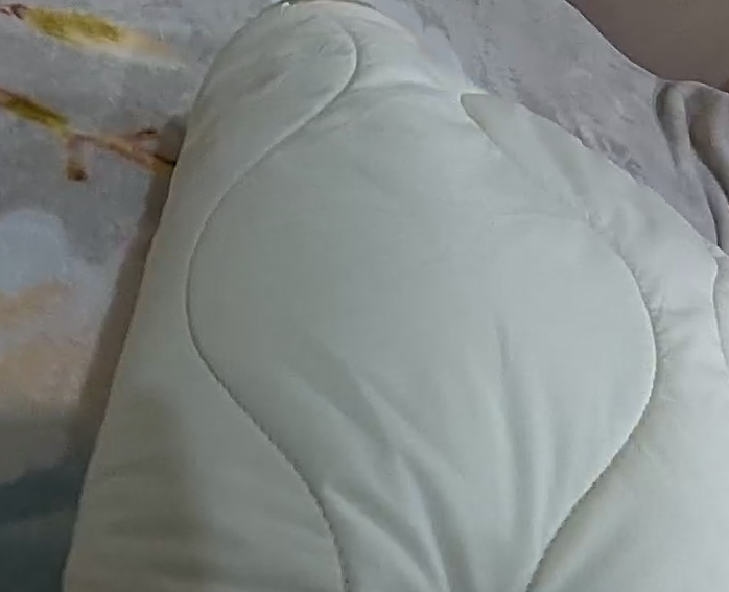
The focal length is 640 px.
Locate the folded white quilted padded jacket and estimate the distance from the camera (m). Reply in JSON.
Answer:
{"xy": [423, 417], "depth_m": 0.113}

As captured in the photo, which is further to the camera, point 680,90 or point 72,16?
point 680,90

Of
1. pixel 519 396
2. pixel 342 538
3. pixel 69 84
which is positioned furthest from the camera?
pixel 69 84

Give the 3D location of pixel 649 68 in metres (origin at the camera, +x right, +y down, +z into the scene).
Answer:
(0.300, -0.246, 0.589)

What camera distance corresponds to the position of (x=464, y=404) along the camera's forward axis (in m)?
0.12

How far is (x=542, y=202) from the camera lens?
157 mm

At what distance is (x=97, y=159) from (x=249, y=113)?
8.9cm

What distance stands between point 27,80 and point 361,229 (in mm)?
176

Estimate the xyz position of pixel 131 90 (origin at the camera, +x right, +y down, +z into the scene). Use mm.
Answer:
(-93, -92, 252)

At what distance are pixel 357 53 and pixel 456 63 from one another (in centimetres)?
23.3

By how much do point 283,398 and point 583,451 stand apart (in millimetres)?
62

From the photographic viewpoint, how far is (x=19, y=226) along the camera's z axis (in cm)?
18.9

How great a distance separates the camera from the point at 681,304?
15.9 centimetres

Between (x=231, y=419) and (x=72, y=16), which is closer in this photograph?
(x=231, y=419)

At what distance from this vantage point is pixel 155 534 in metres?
0.10

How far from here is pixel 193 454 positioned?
107mm

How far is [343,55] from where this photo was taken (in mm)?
174

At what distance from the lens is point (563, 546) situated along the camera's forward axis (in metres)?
0.11
